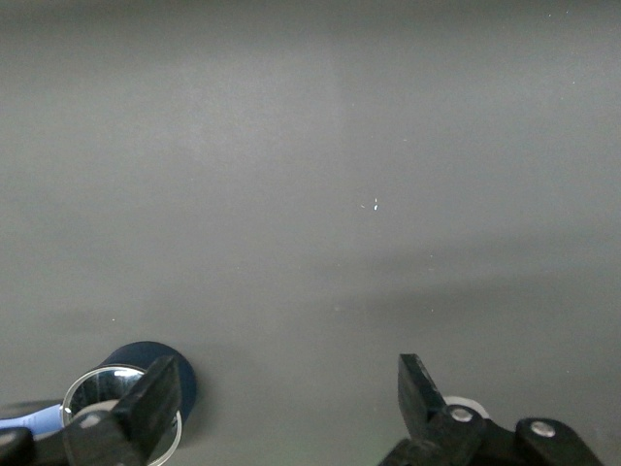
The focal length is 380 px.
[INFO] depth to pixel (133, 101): 528 mm
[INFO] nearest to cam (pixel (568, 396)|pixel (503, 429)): pixel (503, 429)
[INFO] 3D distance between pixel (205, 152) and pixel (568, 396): 680 mm
